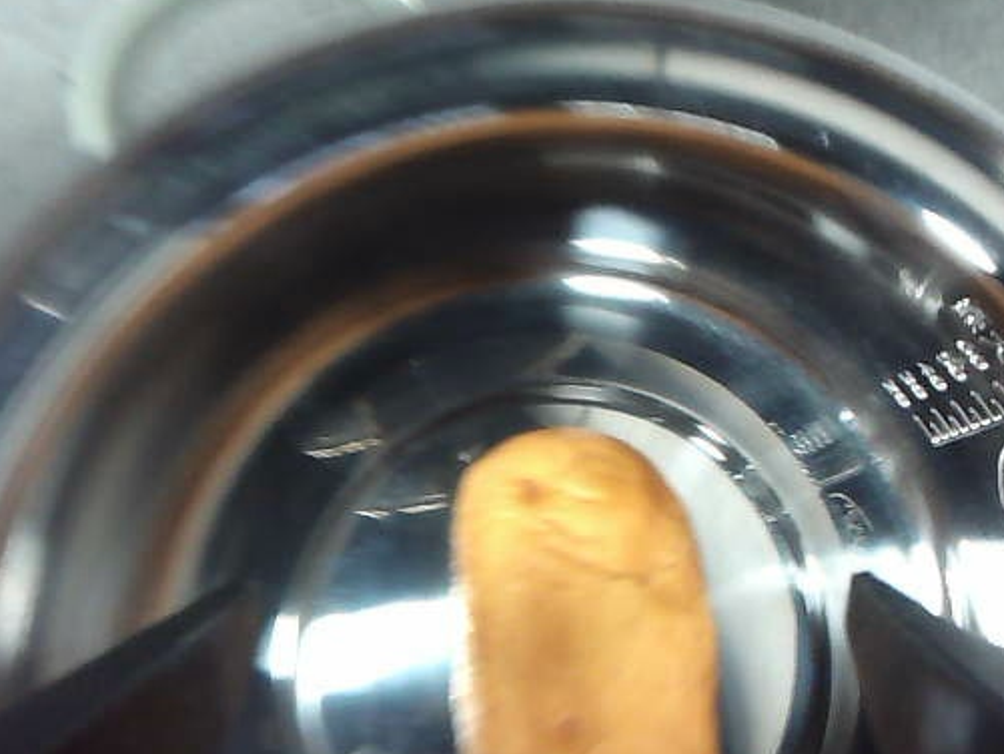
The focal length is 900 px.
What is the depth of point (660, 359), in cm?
23.1
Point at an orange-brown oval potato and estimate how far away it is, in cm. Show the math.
Position in the image: (584, 676)
Endpoints: (463, 650), (716, 650)
Size in pixels = 716 − 463 = 253 px
Actual size ≈ 5.0 cm
Depth = focal length × actual size ÷ size in pixels = 900 × 5.0 ÷ 253 = 17.8 cm
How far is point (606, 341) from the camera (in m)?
0.23
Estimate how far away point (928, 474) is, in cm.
20.1
